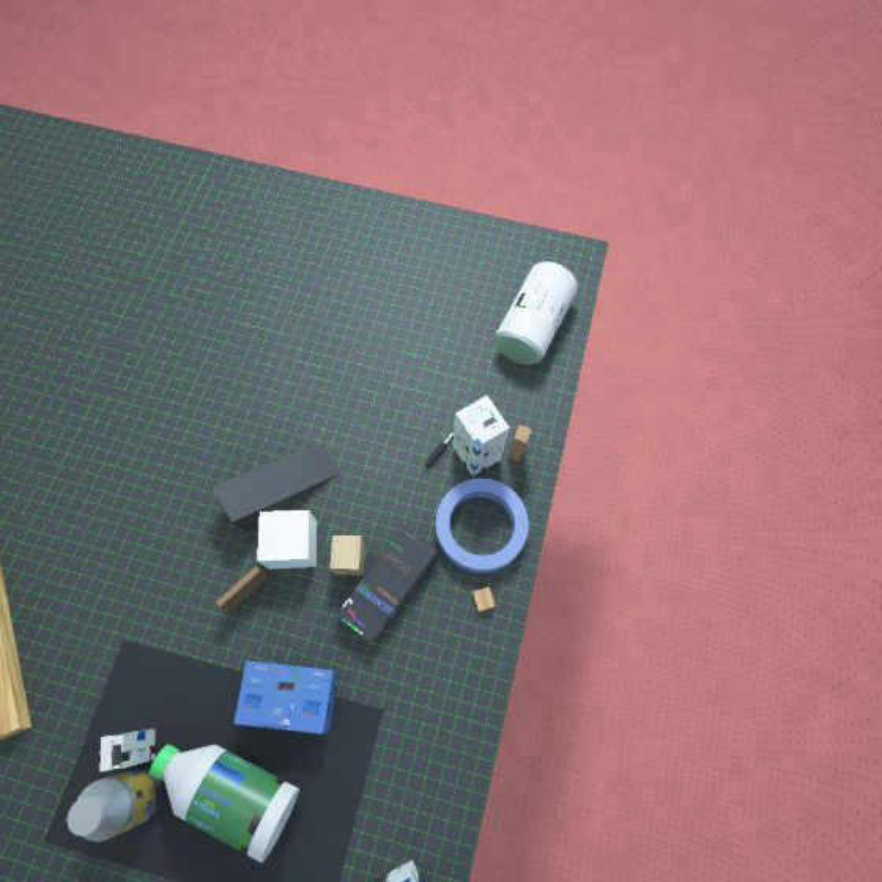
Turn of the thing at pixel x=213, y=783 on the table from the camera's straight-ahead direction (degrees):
67
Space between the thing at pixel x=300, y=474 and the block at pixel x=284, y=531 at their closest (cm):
0.6
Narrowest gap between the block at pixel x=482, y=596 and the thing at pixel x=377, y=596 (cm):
5.8
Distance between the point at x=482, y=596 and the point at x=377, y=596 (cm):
11.9
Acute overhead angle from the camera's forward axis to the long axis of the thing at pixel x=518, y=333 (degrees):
26
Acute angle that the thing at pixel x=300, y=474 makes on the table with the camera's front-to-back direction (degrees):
54
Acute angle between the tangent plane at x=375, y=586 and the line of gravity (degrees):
90
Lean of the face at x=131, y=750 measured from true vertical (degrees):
0
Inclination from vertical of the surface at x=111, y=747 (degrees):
90
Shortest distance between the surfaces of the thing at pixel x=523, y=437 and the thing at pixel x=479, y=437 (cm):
0.9
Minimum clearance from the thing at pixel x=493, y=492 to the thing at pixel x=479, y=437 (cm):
1.0
